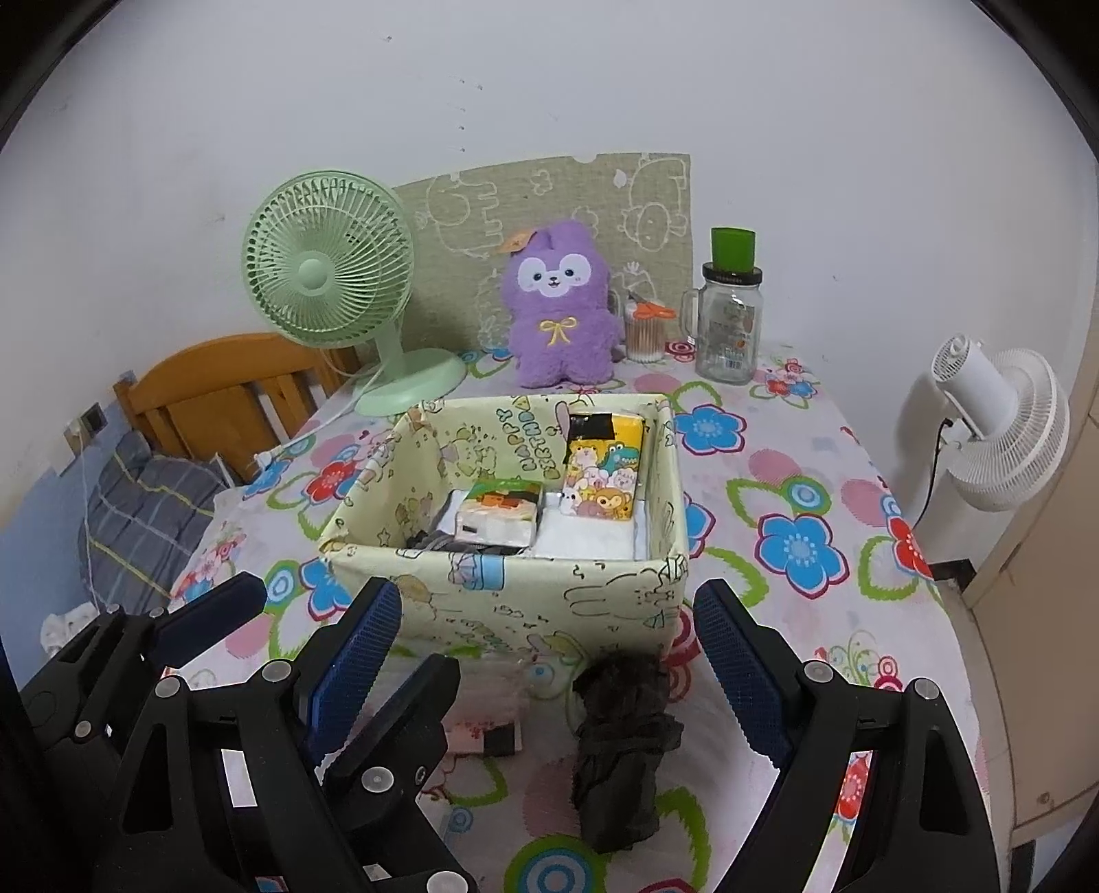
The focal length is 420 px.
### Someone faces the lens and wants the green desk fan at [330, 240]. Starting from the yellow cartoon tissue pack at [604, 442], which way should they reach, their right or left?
right

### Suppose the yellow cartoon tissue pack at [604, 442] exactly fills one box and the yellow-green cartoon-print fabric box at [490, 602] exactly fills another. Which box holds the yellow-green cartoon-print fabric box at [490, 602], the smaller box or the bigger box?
the bigger box

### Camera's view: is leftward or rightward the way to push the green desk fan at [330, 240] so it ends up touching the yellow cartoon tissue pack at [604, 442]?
rightward

